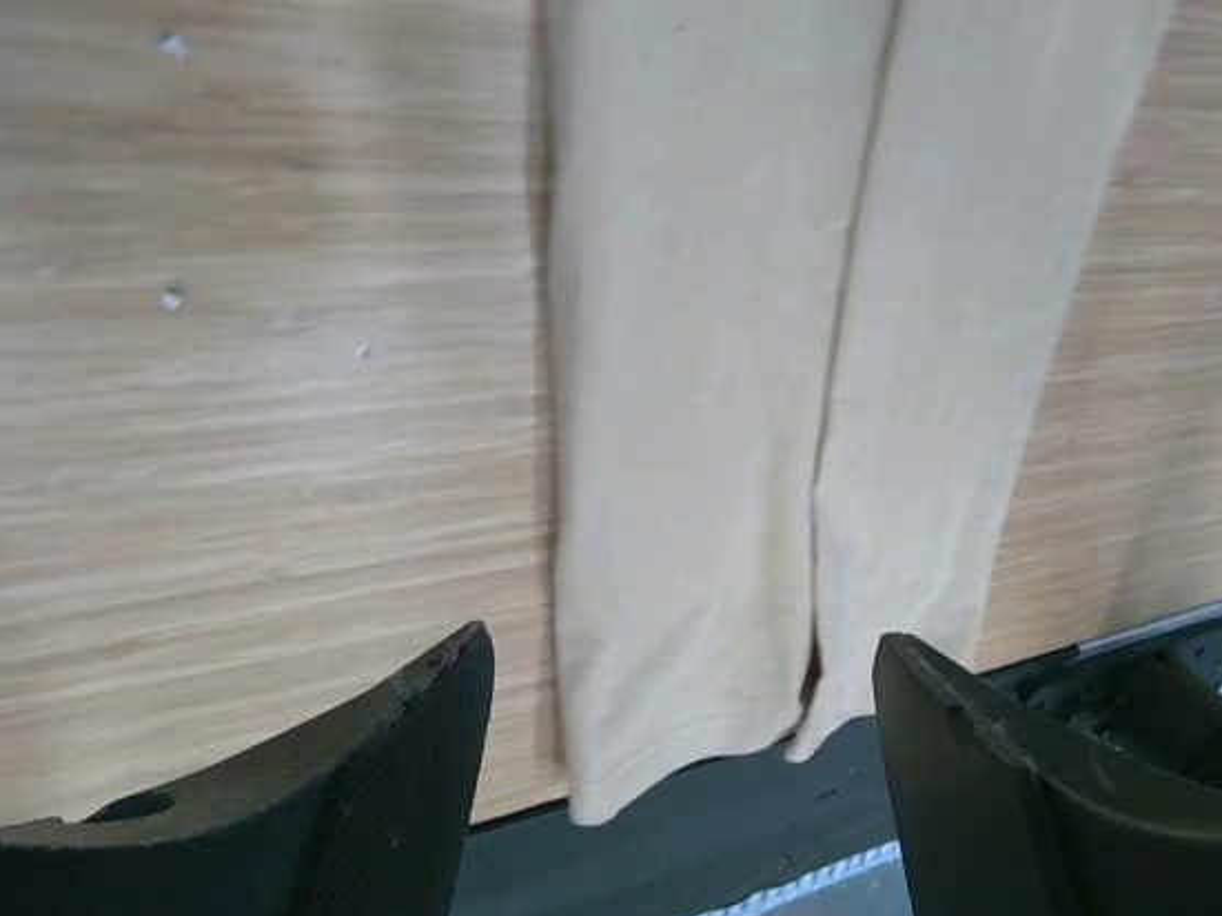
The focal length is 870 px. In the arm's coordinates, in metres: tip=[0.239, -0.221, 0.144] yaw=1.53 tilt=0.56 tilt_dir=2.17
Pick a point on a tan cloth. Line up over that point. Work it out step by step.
Tan cloth: at (715, 123)
Going straight down, the gripper lands at: (481, 378)
Offset right in the picture ≈ 0.075 m
Offset up in the picture ≈ 0.064 m
Picture right, in the arm's axes = (cos(yaw), sin(yaw)) = (cos(1.53), sin(1.53)) = (0.041, 0.999)
Picture up, in the arm's axes = (-sin(yaw), cos(yaw)) = (-0.999, 0.041)
Move = offset right × picture right + offset up × picture up = 0.075 × (0.041, 0.999) + 0.064 × (-0.999, 0.041) = (-0.061, 0.078) m
Goal = tip + move = (0.239, -0.221) + (-0.061, 0.078) = (0.178, -0.143) m
Length of the move = √((-0.061)² + 0.078²) = 0.099 m
Lined up before the move (within 0.02 m)? 0.099 ≥ 0.02, so no
